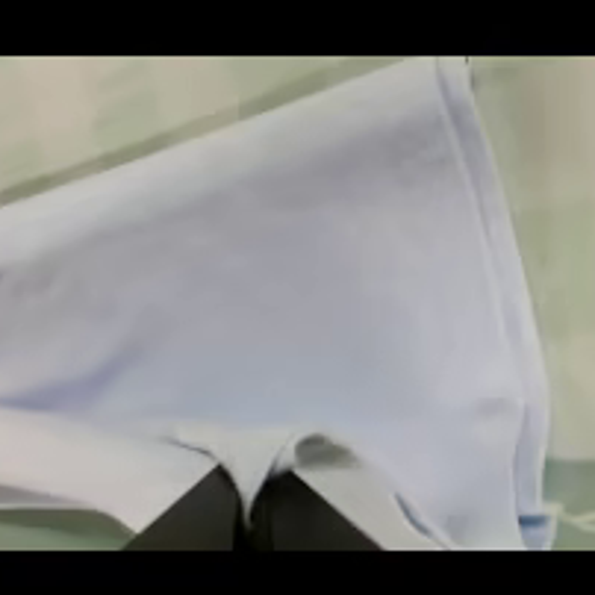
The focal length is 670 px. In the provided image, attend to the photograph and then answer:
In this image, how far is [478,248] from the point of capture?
0.800ft

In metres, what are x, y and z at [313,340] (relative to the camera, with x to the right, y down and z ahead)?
(0.006, 0.017, 0.274)

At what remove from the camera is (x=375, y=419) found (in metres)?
0.268

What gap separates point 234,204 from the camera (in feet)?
0.907

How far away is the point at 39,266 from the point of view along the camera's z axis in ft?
1.013

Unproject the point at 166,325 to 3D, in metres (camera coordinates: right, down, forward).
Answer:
(-0.058, 0.012, 0.296)

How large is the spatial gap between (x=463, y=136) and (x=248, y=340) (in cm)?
11.5

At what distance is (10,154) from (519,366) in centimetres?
27.0

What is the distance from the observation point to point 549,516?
0.799 ft

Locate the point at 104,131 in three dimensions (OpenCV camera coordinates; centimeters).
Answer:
(-9.0, -7.7, 31.3)

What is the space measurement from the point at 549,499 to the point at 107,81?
0.251m

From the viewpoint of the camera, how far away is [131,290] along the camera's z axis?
0.298 m

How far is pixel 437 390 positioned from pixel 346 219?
73 millimetres

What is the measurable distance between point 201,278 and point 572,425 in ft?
0.501

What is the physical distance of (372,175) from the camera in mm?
254

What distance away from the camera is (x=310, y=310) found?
0.272 m

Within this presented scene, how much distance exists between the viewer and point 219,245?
283mm

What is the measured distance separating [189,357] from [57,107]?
0.140 m
